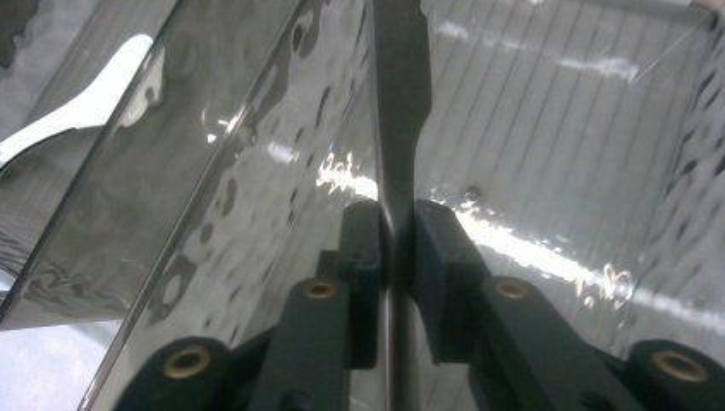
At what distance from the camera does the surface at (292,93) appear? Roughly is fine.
about 14 cm
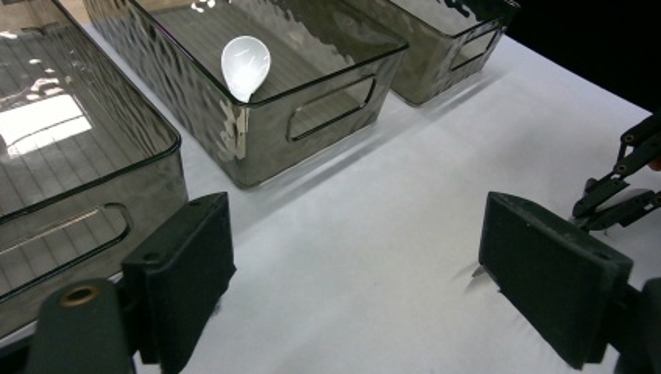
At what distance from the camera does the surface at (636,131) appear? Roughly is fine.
about 24 cm
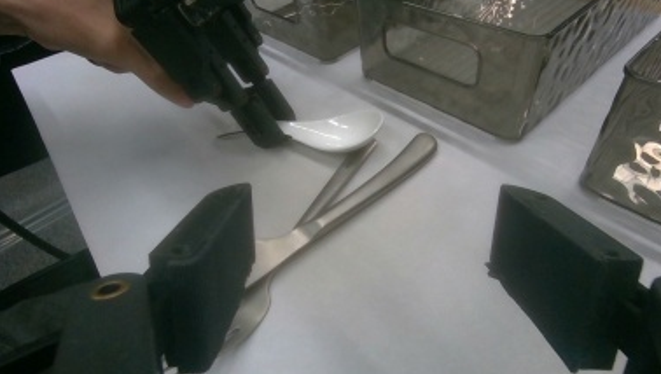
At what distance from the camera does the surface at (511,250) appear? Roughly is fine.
about 9 cm
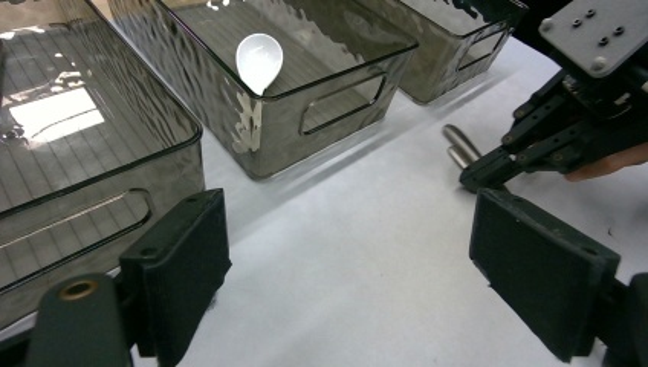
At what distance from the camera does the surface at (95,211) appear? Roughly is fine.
about 20 cm
